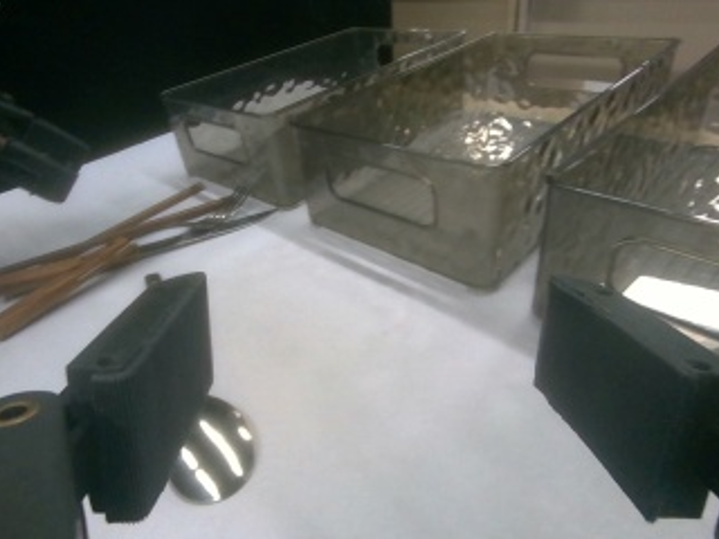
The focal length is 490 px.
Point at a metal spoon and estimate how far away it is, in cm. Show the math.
Pixel: (212, 466)
Endpoints: (195, 501), (241, 413)
Size in pixels = √((241 - 195)² + (501 - 413)²) = 99 px
Real size ≈ 4.2 cm
Distance = focal length · real size / size in pixels = 490 · 4.2 / 99 = 20.8 cm
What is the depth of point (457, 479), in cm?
18.7
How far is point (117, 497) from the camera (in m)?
0.068
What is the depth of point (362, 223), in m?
0.316
